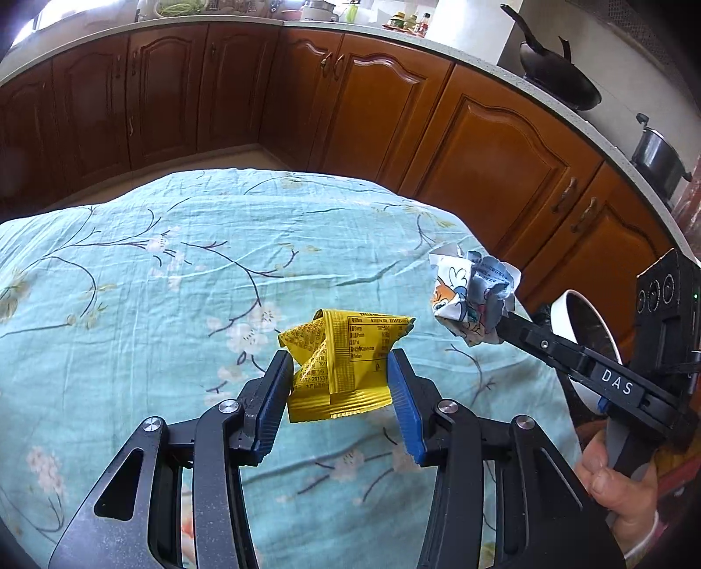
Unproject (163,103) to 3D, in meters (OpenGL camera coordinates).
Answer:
(-0.746, 0.791, -0.774)

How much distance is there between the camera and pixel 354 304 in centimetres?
21.4

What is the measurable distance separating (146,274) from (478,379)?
11.17 inches

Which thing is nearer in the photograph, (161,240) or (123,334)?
(123,334)

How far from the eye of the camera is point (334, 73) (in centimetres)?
76.3

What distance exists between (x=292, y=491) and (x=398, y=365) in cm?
9.7

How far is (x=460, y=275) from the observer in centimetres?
13.8

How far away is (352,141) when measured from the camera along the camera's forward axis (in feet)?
2.821

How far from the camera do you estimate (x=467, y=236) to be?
12.90 inches

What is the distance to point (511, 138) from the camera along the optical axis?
1.585ft

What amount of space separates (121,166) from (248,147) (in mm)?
689

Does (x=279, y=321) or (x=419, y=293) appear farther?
(x=419, y=293)

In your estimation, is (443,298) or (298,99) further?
(298,99)

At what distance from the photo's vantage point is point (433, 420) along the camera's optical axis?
72mm

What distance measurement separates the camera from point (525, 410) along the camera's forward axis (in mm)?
183

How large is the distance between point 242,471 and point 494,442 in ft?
0.413

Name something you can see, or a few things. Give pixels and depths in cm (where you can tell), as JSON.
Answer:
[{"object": "wok", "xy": [557, 83]}, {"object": "floral teal tablecloth", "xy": [132, 307], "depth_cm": 15.6}, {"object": "white-rimmed trash bin", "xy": [583, 324]}, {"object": "paper ball", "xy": [471, 298], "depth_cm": 13.3}, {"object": "pot", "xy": [657, 158]}, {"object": "crumpled yellow wrapper", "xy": [344, 363], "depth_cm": 11.0}]

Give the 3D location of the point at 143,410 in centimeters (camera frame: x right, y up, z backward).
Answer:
(-11.5, -7.3, -11.7)
